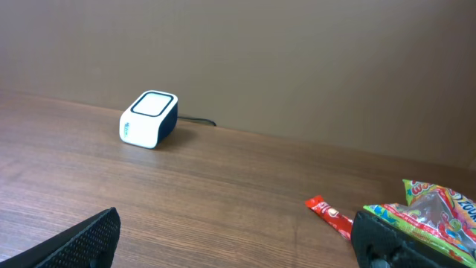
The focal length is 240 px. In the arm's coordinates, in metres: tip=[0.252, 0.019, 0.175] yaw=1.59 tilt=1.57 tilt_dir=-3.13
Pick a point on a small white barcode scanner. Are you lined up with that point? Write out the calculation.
Small white barcode scanner: pixel (147, 122)
Going straight down, the gripper lands: below the picture
Error right in the picture ~ -0.160 m
Error up in the picture ~ 0.371 m
Picture right, in the arm's axes = (cos(yaw), sin(yaw)) = (cos(1.59), sin(1.59)) = (-0.019, 1.000)
Picture up, in the arm's axes = (-sin(yaw), cos(yaw)) = (-1.000, -0.019)
Move = error right * picture right + error up * picture up = -0.160 * (-0.019, 1.000) + 0.371 * (-1.000, -0.019) = (-0.368, -0.167) m
Target = tip + move = (0.252, 0.019) + (-0.368, -0.167) = (-0.116, -0.148) m
Distance to move = sqrt((-0.368)**2 + (-0.167)**2) = 0.404 m
Lined up (within 0.02 m)? 0.404 >= 0.02, so no
